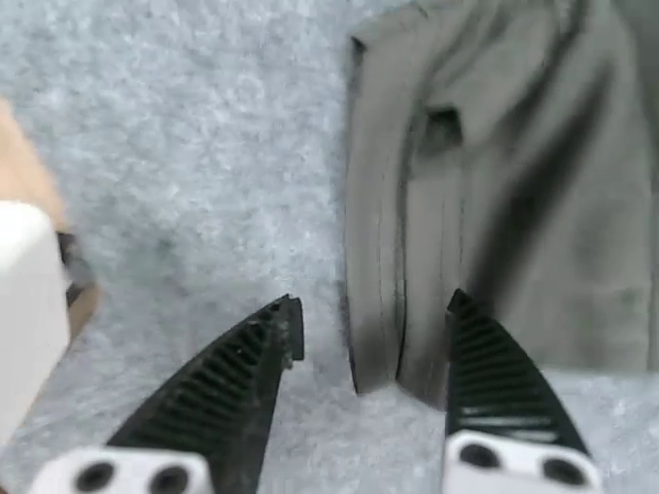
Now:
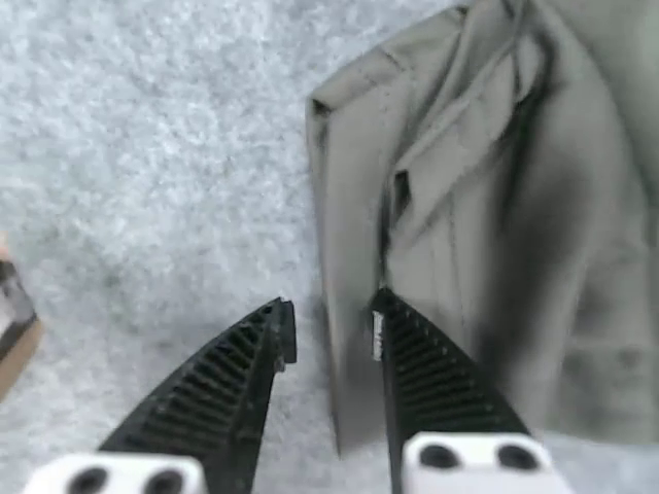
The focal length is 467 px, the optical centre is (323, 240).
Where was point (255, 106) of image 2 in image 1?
[299, 76]
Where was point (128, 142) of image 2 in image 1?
[182, 112]
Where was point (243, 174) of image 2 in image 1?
[287, 138]
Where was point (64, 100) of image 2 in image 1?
[123, 73]
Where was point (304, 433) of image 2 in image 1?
[336, 385]
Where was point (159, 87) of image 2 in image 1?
[212, 61]
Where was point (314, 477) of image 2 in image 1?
[345, 427]
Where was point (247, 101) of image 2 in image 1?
[291, 71]
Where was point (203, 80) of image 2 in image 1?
[252, 53]
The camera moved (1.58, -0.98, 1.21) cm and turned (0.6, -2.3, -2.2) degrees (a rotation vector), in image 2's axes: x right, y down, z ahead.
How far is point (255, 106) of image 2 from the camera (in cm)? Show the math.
Same point in image 1: (299, 76)
Lens distortion: small
Without the rotation = (299, 76) rotated by (-0.6, 2.3, 2.2) degrees = (324, 81)
Disparity in x = 324 - 255 = 69 px
Pixels from centre = 324 - 323 = 1 px
Depth = (focal length · move right - pixels from centre · move ahead) / disparity = (467 · 1.58 - 1 · 1.21) / 69 = (737.86 - 1.21) / 69 = 736.65 / 69 = 10.7 cm
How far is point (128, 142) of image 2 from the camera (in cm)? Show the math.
Same point in image 1: (182, 112)
Lens distortion: small
Without the rotation = (182, 112) rotated by (-0.6, 2.3, 2.2) degrees = (207, 114)
Disparity in x = 207 - 128 = 79 px
Pixels from centre = 207 - 323 = -116 px
Depth = (focal length · move right - pixels from centre · move ahead) / disparity = (467 · 1.58 - (-116) · 1.21) / 79 = (737.86 - (-140.36)) / 79 = 878.22 / 79 = 11.1 cm
